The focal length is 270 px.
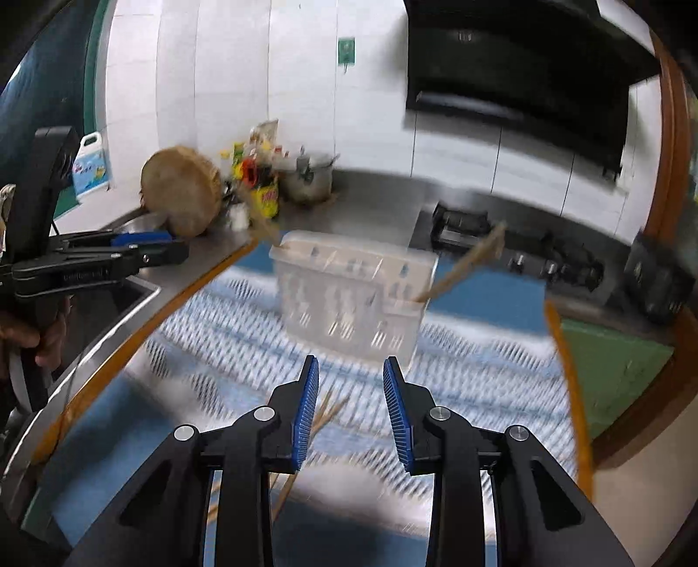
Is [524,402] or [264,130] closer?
[524,402]

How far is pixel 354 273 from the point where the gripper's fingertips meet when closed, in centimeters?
16.1

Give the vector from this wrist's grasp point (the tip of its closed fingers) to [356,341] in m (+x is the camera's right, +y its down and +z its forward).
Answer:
(0.010, 0.020, 0.207)

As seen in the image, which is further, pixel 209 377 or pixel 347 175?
pixel 347 175

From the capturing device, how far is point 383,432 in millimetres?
280

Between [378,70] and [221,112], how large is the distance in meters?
0.614

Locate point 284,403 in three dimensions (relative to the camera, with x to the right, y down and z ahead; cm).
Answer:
(-2.3, 3.9, 9.0)

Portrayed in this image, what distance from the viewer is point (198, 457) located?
62 millimetres

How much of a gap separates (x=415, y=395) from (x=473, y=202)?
102.9cm

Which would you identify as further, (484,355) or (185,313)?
(185,313)

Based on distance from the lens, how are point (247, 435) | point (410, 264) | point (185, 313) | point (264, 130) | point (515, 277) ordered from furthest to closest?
point (264, 130)
point (515, 277)
point (185, 313)
point (410, 264)
point (247, 435)

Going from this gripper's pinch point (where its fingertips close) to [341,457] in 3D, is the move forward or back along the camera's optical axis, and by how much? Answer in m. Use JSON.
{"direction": "forward", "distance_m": 0.125}

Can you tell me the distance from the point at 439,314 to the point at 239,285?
38.4 centimetres

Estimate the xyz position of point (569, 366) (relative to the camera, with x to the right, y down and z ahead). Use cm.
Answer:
(38.4, 12.1, 33.6)

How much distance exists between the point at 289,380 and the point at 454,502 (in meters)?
0.315

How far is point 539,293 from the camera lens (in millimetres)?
462

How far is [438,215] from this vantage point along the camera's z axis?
79.2cm

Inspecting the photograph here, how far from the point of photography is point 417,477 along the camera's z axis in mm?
232

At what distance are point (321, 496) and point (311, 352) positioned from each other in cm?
20.4

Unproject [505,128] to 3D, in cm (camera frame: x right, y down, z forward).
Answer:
(55.6, -59.4, 68.6)

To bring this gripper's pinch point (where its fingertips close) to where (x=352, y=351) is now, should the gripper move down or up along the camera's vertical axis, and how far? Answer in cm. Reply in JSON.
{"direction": "down", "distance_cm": 3.5}

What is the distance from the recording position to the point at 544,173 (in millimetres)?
753

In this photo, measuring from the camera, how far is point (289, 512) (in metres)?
0.200

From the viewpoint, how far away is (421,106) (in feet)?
2.468

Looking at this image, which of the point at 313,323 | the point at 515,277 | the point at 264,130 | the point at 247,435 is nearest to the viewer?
the point at 247,435

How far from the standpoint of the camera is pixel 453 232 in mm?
760

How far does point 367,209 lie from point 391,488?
90.2cm
